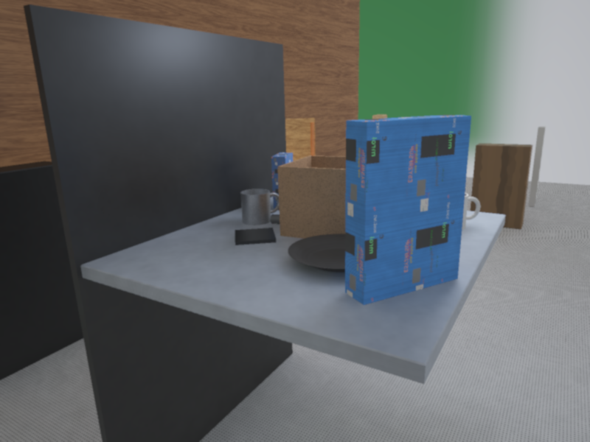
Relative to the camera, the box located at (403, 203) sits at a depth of 68 cm.
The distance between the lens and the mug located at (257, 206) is 114 cm.
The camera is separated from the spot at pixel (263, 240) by 100 cm.
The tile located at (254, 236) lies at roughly 103 cm from the camera.
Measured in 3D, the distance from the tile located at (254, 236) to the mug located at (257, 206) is 13 cm.
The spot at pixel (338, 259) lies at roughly 88 cm from the camera.
